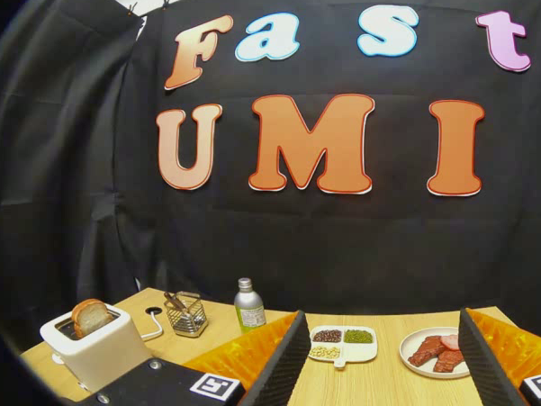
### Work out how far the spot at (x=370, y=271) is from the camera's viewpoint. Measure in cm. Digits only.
80.6

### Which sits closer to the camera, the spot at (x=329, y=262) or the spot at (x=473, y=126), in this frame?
spot at (x=473, y=126)

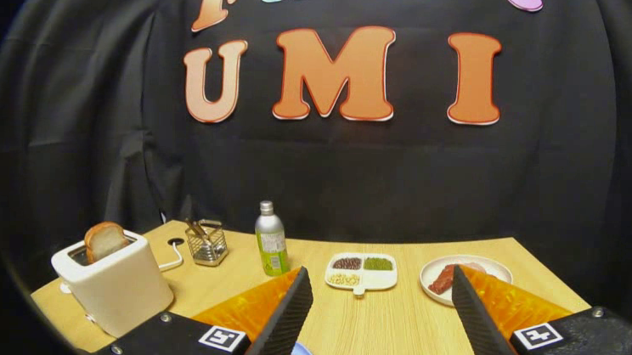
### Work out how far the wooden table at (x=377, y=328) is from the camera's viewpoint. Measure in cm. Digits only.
41.4

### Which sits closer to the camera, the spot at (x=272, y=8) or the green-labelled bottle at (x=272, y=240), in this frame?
green-labelled bottle at (x=272, y=240)

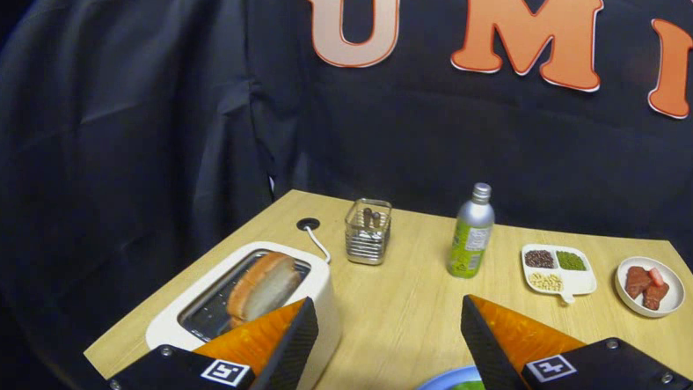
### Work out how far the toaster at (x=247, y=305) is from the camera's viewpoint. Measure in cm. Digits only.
19.5

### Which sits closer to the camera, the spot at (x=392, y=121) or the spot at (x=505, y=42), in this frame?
spot at (x=505, y=42)

